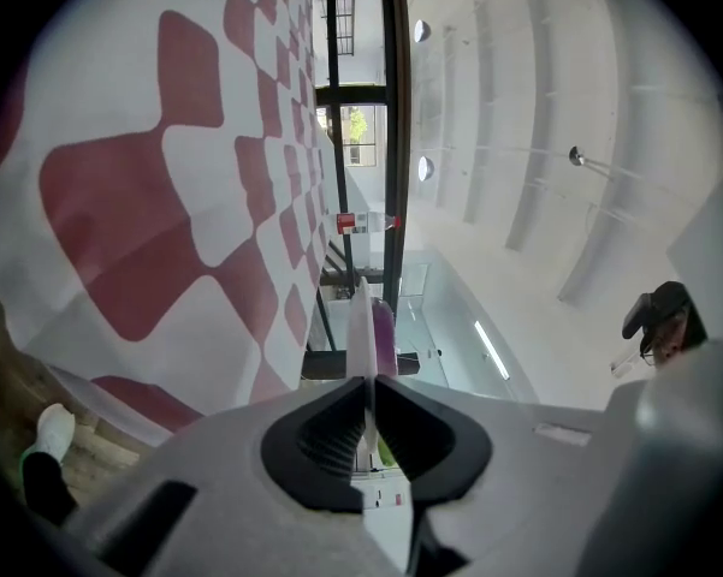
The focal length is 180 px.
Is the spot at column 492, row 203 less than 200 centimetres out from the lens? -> No.
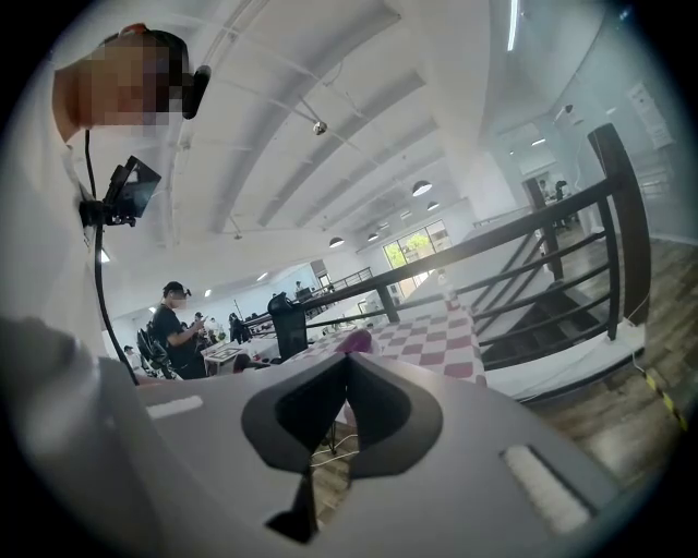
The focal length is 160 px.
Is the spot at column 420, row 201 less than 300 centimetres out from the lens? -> No.
